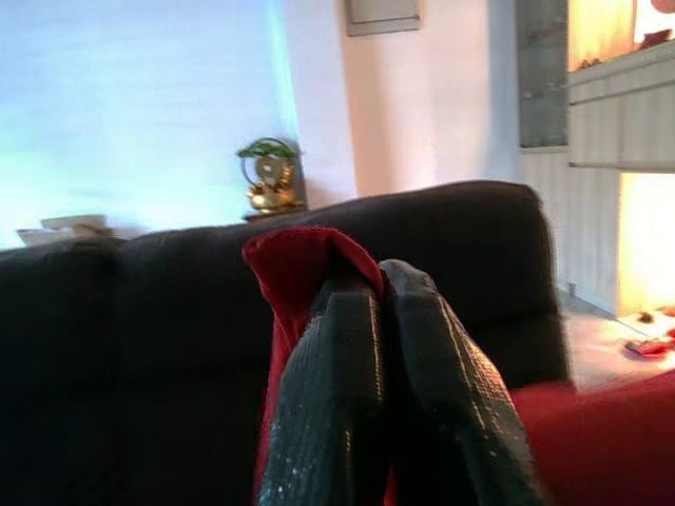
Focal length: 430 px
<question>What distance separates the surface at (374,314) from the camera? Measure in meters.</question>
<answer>0.068 m</answer>
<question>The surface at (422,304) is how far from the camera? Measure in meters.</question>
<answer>0.070 m</answer>
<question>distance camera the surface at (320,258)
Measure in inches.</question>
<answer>3.4 in</answer>
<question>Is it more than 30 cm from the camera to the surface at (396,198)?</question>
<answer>yes</answer>
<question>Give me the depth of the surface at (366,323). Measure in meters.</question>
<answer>0.065 m</answer>
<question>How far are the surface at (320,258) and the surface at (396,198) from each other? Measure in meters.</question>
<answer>0.567 m</answer>
